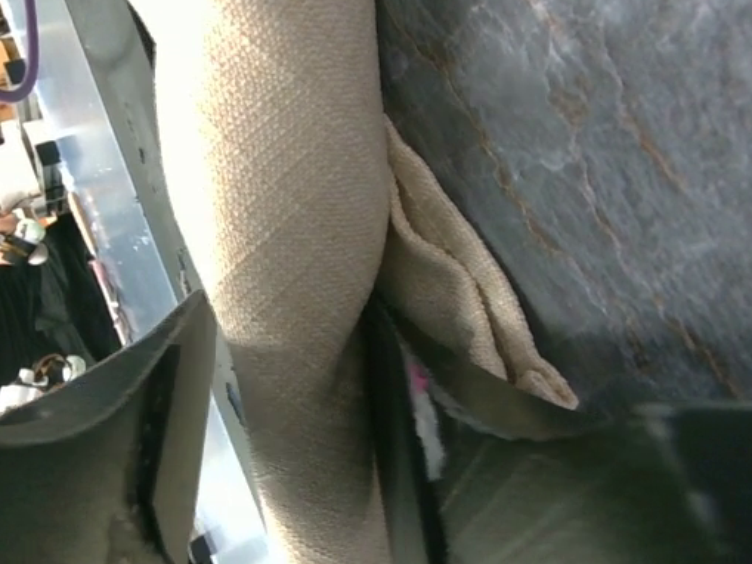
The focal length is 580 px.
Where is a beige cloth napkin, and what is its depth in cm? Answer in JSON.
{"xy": [254, 5], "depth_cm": 9.4}
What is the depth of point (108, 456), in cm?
6.5
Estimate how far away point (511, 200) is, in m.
0.098
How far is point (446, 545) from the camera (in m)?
0.072
